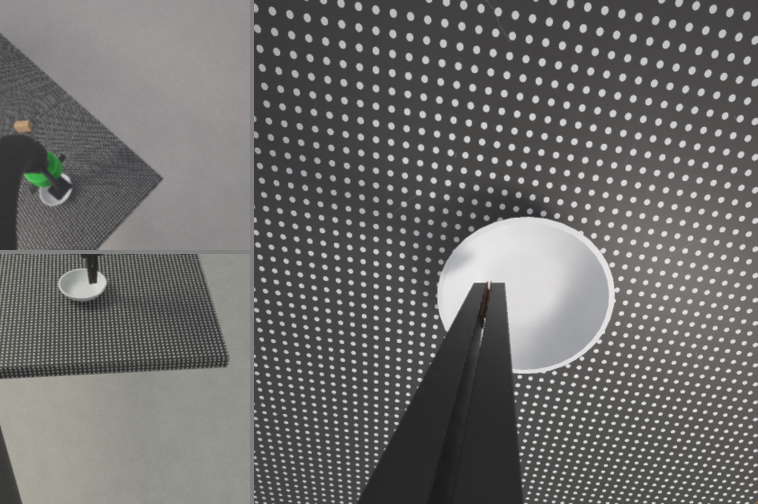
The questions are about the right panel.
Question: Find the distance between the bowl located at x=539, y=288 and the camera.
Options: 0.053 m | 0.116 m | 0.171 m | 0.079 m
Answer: 0.171 m

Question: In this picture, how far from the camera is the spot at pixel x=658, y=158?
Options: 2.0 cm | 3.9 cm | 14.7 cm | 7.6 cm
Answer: 14.7 cm

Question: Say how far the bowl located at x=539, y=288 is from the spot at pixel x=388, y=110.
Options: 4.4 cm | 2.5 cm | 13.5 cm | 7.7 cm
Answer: 13.5 cm

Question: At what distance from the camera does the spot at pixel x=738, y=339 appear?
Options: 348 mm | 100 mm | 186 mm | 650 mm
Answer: 186 mm

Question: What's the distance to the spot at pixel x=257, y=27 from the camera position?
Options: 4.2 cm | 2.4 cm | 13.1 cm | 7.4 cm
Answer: 13.1 cm

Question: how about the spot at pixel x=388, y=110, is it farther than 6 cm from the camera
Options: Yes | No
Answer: Yes

